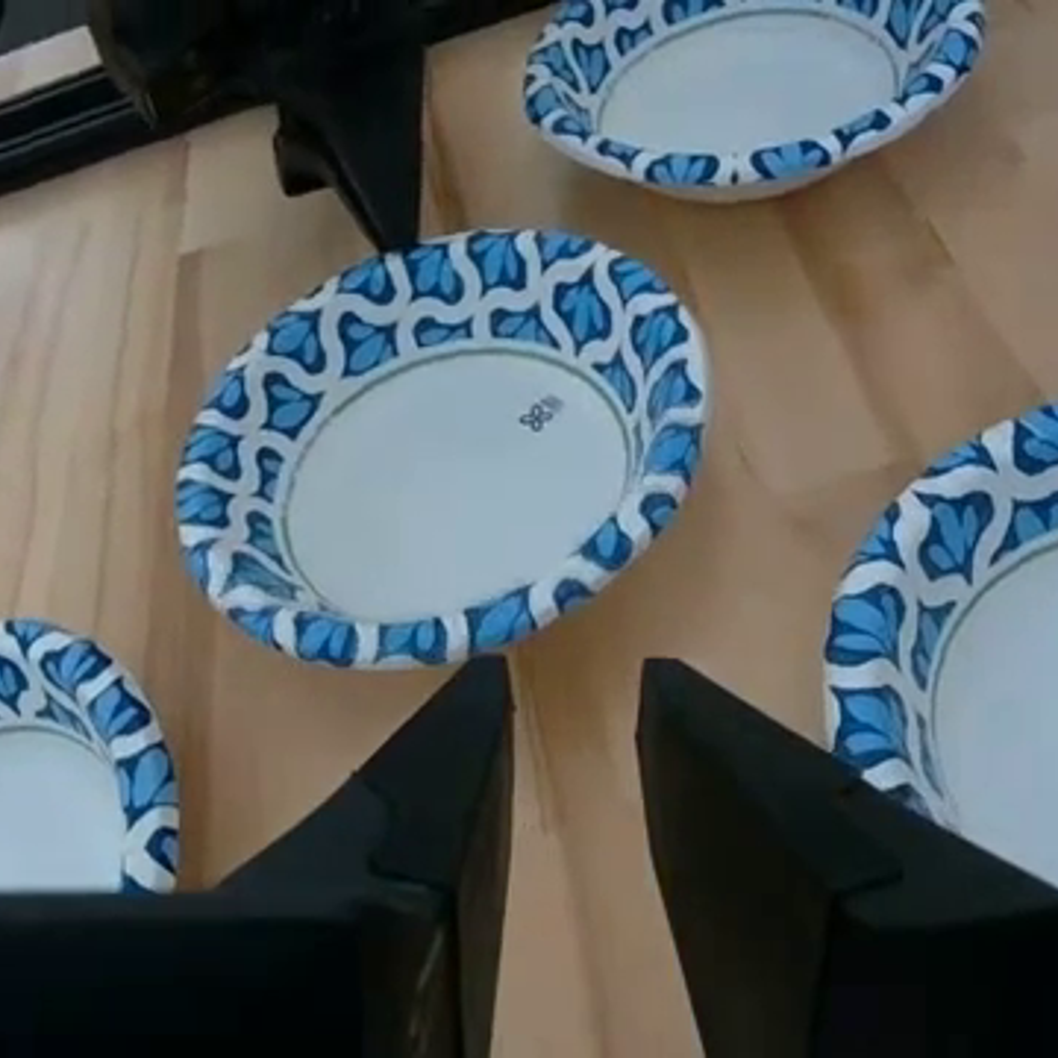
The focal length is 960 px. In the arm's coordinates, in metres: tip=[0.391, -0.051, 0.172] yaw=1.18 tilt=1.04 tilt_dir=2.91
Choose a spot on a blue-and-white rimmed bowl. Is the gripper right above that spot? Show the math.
Blue-and-white rimmed bowl: at (439, 451)
Going straight down, the gripper lands at: (733, 1020)
Gap right in the image ≈ -0.079 m
Gap up in the image ≈ 0.195 m
Image right, in the arm's axes = (cos(yaw), sin(yaw)) = (cos(1.18), sin(1.18)) = (0.381, 0.925)
Image up, in the arm's axes = (-sin(yaw), cos(yaw)) = (-0.925, 0.381)
Move = gap right × image right + gap up × image up = -0.079 × (0.381, 0.925) + 0.195 × (-0.925, 0.381) = (-0.210, 0.001) m
New position = tip + move = (0.391, -0.051) + (-0.210, 0.001) = (0.181, -0.050) m
Length of the move = √((-0.210)² + 0.001²) = 0.210 m
Lined up (within 0.02 m)? 0.210 ≥ 0.02, so no
